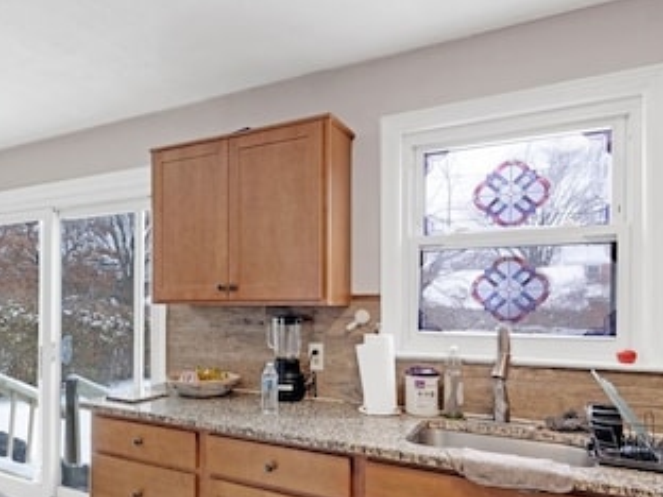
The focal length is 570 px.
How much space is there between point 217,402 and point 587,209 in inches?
66.6

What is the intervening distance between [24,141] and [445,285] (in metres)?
2.91

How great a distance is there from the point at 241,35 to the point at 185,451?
1.72 meters

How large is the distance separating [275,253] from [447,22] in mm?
1128

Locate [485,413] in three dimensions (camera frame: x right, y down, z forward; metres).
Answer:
(0.59, 0.67, 2.35)

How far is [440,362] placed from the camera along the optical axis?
8.09ft

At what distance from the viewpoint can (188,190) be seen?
2672 millimetres

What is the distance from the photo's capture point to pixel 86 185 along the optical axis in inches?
134

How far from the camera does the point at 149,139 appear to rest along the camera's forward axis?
324 centimetres

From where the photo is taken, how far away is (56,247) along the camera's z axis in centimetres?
352

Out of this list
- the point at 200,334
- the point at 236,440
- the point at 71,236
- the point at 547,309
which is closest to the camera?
the point at 236,440

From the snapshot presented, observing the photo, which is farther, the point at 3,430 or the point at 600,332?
the point at 3,430

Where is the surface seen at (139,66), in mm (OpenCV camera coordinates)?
(-921, -851, 2647)

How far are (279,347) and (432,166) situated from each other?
1.05 m

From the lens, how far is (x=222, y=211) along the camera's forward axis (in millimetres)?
2581

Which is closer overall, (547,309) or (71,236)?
(547,309)

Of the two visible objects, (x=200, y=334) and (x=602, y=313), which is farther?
(x=200, y=334)

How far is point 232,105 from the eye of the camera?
3.03 m

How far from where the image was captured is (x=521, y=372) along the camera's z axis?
2333 mm

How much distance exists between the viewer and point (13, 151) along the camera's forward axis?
3725 mm

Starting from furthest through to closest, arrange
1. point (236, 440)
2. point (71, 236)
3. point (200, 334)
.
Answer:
1. point (71, 236)
2. point (200, 334)
3. point (236, 440)

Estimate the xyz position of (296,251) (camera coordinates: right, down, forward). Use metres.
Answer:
(-0.17, 0.02, 2.43)

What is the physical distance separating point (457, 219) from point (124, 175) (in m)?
1.92
